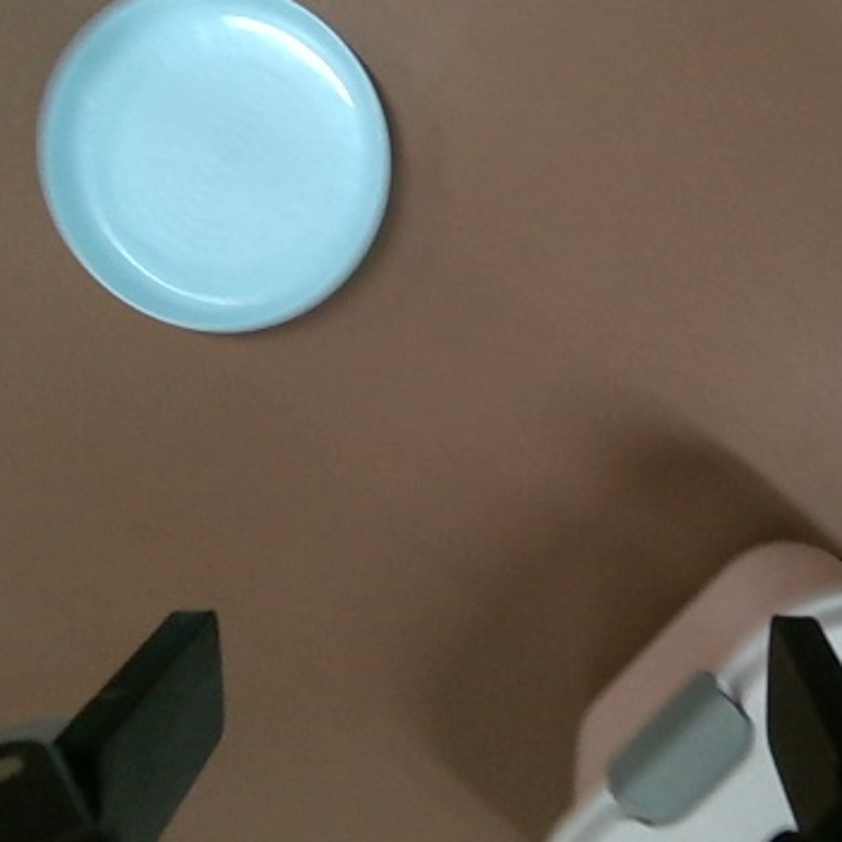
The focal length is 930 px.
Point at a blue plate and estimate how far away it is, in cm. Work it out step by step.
Location: (212, 125)
Endpoints: (53, 74), (375, 235)
Size in the image = sqrt((375 - 53)^2 + (235 - 74)^2) = 360 px
Real size: about 19.1 cm
Depth = focal length * real size / size in the image = 930 * 19.1 / 360 = 49.3 cm
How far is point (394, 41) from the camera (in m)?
0.508
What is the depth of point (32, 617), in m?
0.541
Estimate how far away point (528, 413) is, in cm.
53.0
